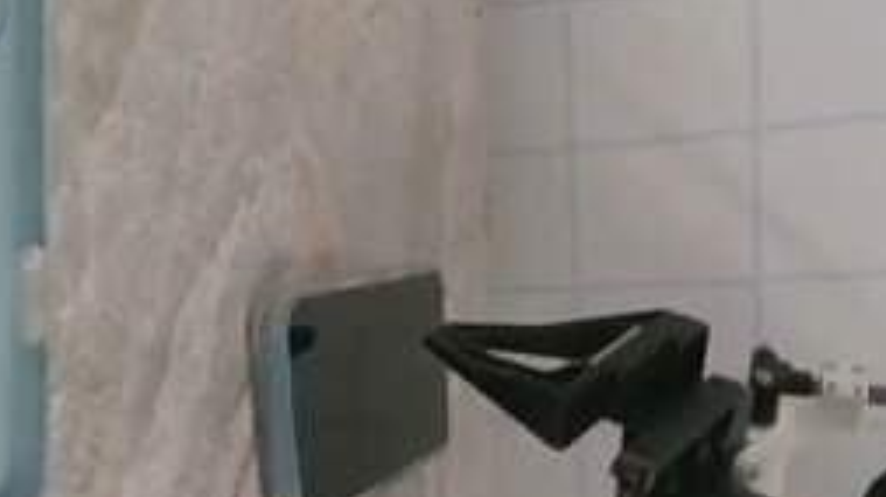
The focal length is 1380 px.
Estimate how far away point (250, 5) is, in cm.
42.5
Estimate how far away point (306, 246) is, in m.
0.459
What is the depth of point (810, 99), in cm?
64.5
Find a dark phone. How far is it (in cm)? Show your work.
Pixel: (365, 379)
Endpoints: (365, 285), (365, 491)
Size in the image = 491 - 285 = 206 px
Real size ≈ 7.0 cm
Depth = focal length · real size / size in the image = 1380 · 7.0 / 206 = 46.9 cm
